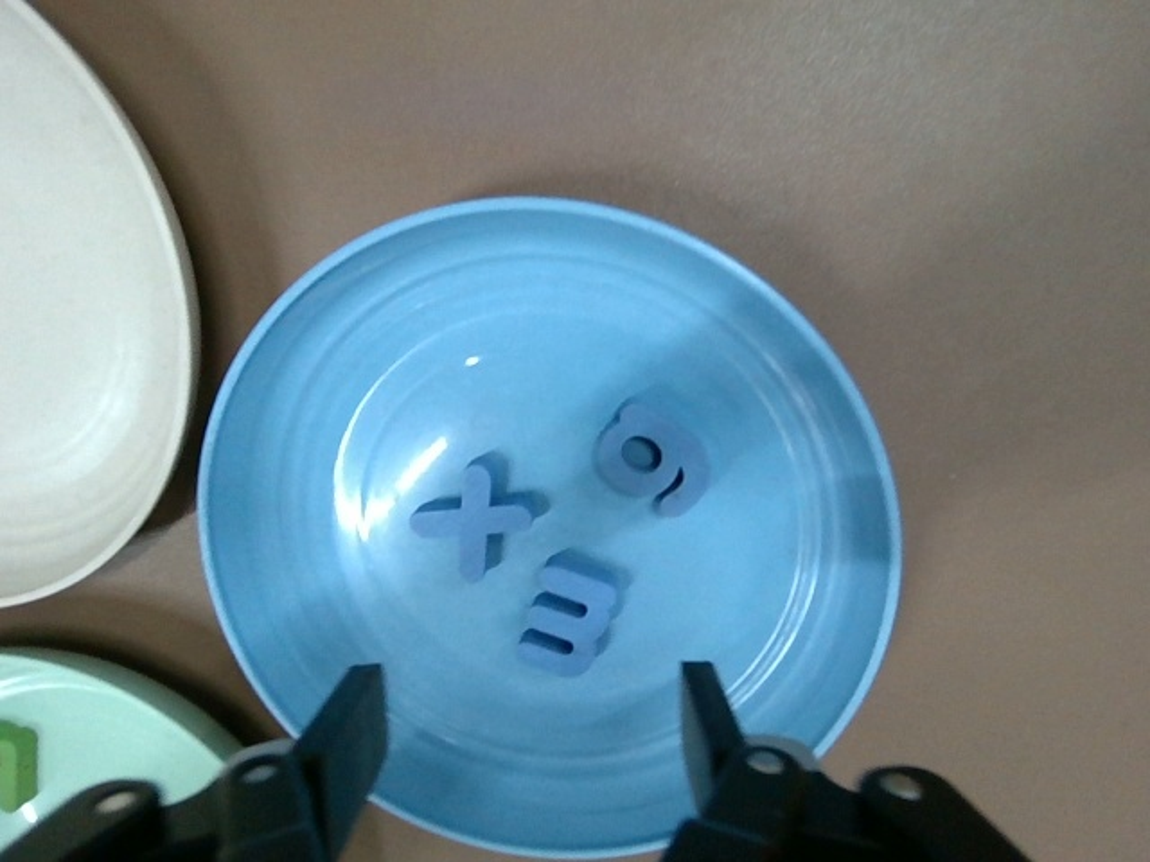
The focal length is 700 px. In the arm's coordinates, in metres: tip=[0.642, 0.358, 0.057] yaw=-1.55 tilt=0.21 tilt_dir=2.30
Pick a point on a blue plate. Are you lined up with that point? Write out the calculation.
Blue plate: at (477, 345)
Going straight down, the gripper lands at: (569, 585)
Gap right in the picture ≈ -0.025 m
Gap up in the picture ≈ 0.074 m
Picture right, in the arm's axes = (cos(yaw), sin(yaw)) = (cos(-1.55), sin(-1.55)) = (0.021, -1.000)
Picture up, in the arm's axes = (-sin(yaw), cos(yaw)) = (1.000, 0.021)
Move = gap right × picture right + gap up × picture up = -0.025 × (0.021, -1.000) + 0.074 × (1.000, 0.021) = (0.073, 0.027) m
Target = tip + move = (0.642, 0.358) + (0.073, 0.027) = (0.715, 0.385) m
Length of the move = √(0.073² + 0.027²) = 0.078 m
Lined up (within 0.02 m)? 0.078 ≥ 0.02, so no
